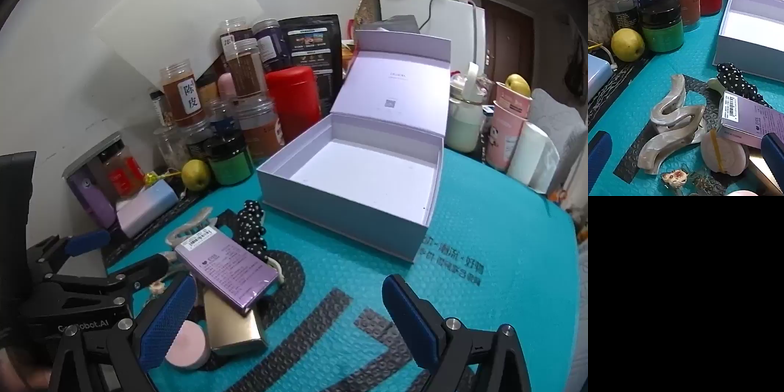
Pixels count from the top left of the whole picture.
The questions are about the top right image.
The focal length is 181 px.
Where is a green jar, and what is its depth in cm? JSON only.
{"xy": [662, 28], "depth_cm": 27.8}
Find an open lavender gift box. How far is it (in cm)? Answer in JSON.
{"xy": [774, 39], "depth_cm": 34.3}
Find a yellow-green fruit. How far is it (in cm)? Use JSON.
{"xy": [627, 44], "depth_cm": 27.0}
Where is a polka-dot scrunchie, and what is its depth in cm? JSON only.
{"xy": [737, 81], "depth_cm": 21.5}
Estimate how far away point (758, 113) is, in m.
0.17
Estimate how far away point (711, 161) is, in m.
0.17
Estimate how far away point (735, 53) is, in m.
0.26
